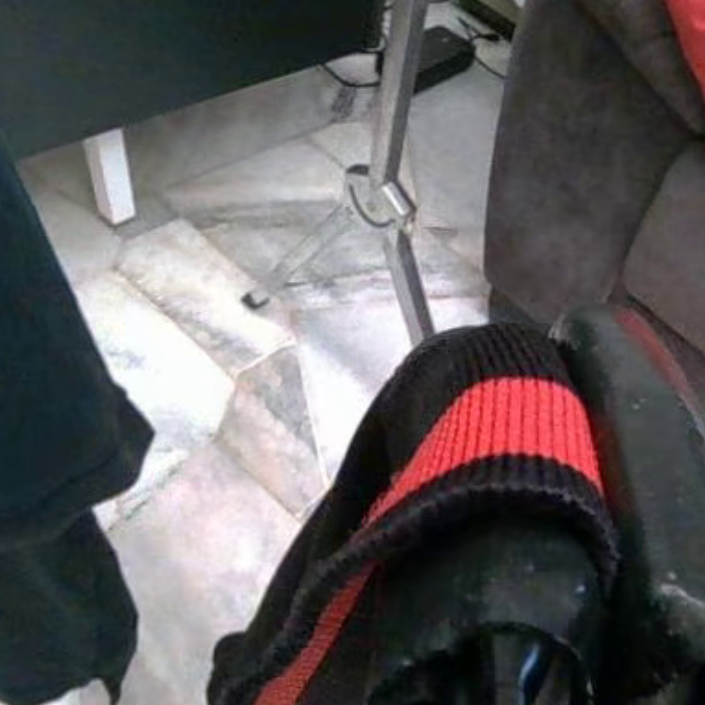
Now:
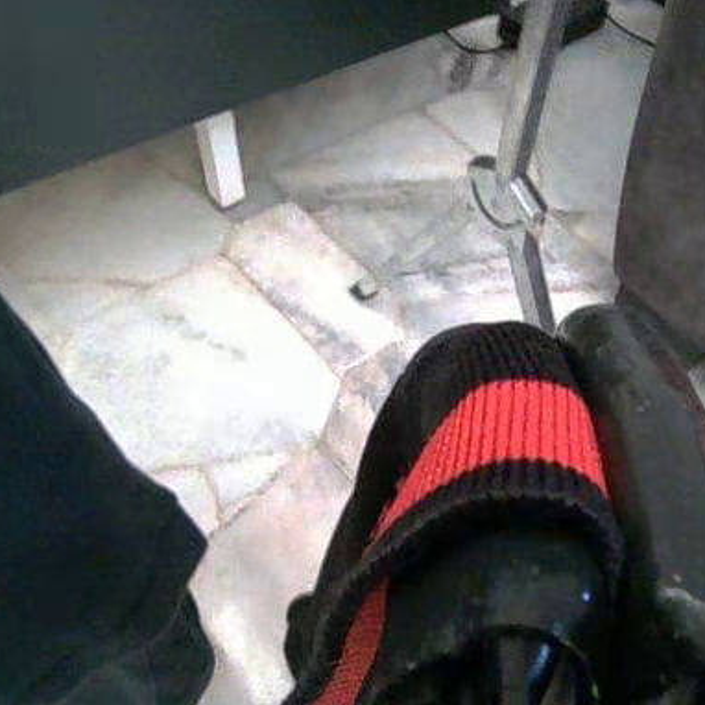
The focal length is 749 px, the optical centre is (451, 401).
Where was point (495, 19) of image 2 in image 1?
[372, 57]
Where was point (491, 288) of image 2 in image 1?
[375, 296]
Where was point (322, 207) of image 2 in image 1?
[211, 225]
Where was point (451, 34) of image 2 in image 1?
[330, 67]
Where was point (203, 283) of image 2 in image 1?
[96, 294]
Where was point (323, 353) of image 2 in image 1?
[217, 357]
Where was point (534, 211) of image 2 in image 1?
[404, 211]
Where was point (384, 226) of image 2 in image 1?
[273, 241]
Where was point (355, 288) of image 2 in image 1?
[246, 298]
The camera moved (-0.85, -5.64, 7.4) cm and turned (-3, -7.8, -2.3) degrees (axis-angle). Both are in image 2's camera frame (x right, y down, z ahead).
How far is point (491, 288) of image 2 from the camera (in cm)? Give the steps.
Same point in image 1: (375, 296)
Lens distortion: small
Without the rotation = (375, 296) rotated by (3, 7.8, 2.3) degrees = (482, 255)
Parallax in y = 255 - 288 = -33 px
Pixels from centre = 255 - 401 = -146 px
Depth = (focal length * move down - pixels from centre * move ahead) / parallax = (749 * (-5.64) - (-146) * 7.4) / (-33) = (-4224.36 - (-1080.4)) / (-33) = -3143.96 / (-33) = 95.3 cm
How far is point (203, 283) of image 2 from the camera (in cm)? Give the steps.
Same point in image 1: (96, 294)
Lens distortion: small
Without the rotation = (96, 294) rotated by (3, 7.8, 2.3) degrees = (216, 249)
Parallax in y = 249 - 283 = -34 px
Pixels from centre = 249 - 401 = -152 px
Depth = (focal length * move down - pixels from centre * move ahead) / parallax = (749 * (-5.64) - (-152) * 7.4) / (-34) = (-4224.36 - (-1124.8)) / (-34) = -3099.56 / (-34) = 91.2 cm
